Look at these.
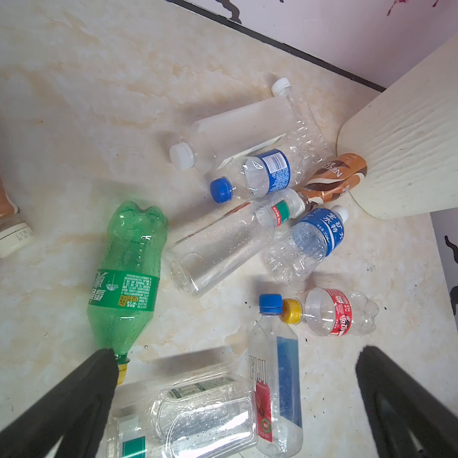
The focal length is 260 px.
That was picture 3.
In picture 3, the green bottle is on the left.
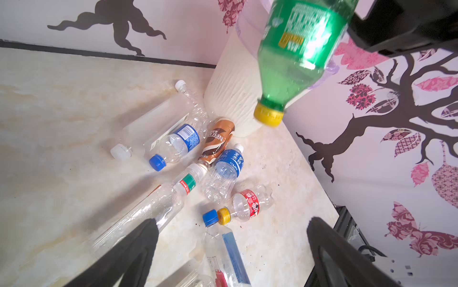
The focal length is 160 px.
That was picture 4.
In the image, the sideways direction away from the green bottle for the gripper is left.
